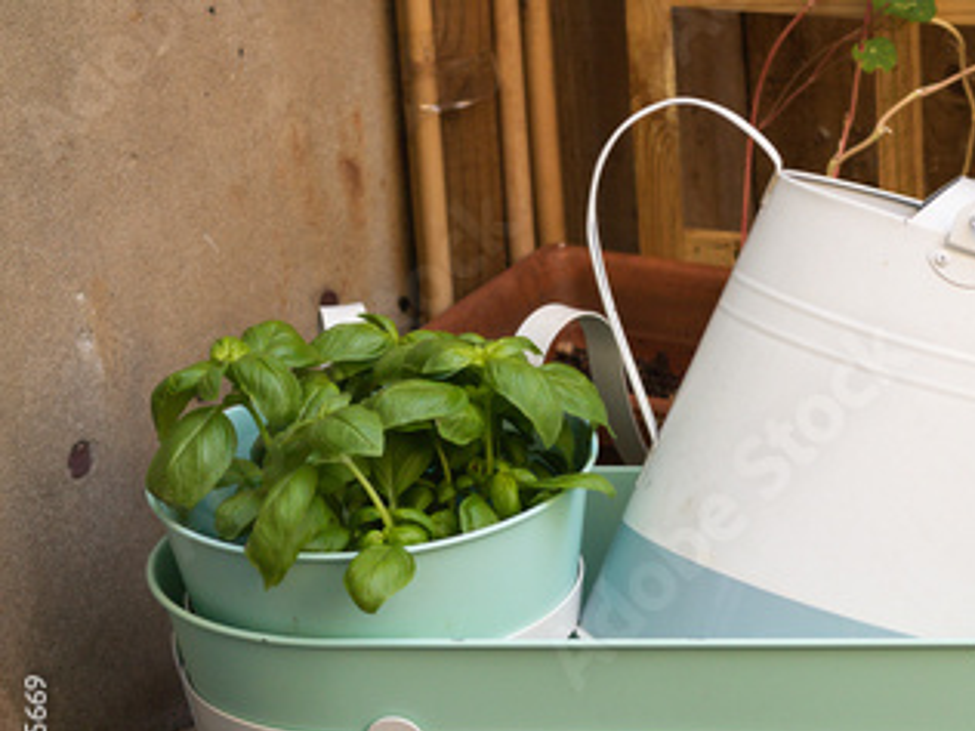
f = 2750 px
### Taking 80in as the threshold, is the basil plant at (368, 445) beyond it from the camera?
No

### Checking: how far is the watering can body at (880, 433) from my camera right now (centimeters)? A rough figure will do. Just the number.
93

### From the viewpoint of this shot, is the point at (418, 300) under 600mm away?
No

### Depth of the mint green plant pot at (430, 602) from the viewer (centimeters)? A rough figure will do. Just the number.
92

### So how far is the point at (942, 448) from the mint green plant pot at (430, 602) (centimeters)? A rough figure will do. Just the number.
18

